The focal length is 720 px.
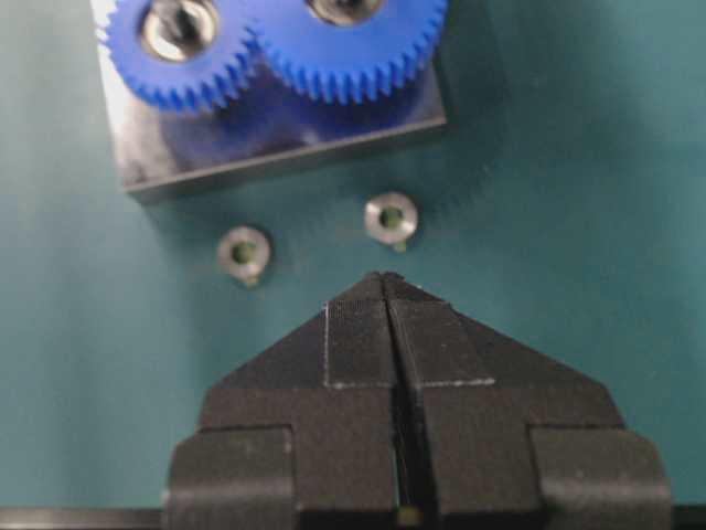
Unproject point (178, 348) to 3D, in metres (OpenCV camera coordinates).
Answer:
(-0.079, 0.033, 0.330)

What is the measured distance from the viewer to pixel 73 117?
35.2 centimetres

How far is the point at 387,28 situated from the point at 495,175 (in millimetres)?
91

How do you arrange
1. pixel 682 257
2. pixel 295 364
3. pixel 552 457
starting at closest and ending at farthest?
1. pixel 552 457
2. pixel 295 364
3. pixel 682 257

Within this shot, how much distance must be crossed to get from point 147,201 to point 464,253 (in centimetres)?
15.1

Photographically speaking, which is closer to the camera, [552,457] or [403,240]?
[552,457]

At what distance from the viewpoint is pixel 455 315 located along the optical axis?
12.1cm

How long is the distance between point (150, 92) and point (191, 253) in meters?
0.081

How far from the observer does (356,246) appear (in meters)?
0.336

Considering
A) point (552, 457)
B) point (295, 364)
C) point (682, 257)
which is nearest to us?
point (552, 457)

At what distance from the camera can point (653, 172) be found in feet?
1.104

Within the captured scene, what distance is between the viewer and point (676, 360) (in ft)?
1.050

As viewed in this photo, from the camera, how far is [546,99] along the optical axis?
345 millimetres

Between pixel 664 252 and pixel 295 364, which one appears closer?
pixel 295 364

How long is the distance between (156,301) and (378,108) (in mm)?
136

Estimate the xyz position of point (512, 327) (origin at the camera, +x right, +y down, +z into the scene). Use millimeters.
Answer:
(74, 23, 326)

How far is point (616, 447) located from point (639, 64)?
315 mm

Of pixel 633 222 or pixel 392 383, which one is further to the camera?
pixel 633 222

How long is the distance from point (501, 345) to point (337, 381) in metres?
0.027

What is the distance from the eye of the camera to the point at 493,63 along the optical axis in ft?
1.148

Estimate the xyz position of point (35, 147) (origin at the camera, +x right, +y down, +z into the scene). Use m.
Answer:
(-0.153, -0.063, 0.350)

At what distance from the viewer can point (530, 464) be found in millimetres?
78

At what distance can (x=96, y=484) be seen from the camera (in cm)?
32.0
